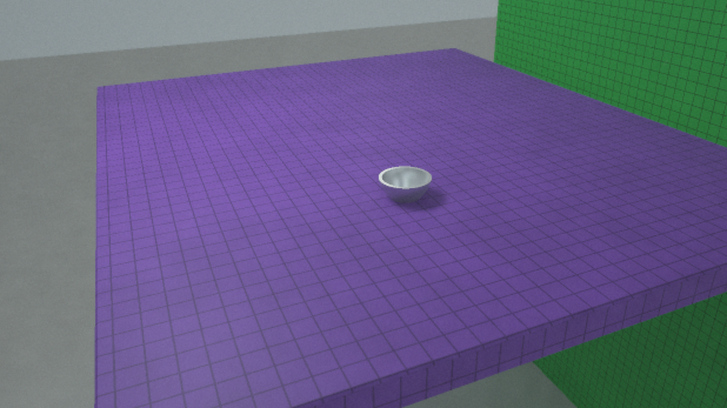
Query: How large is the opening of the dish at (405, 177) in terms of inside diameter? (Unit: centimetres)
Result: 4.6 cm.
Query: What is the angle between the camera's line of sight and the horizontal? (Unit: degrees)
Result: 27 deg.
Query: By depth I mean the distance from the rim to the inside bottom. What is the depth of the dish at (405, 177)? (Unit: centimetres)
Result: 1.8 cm.
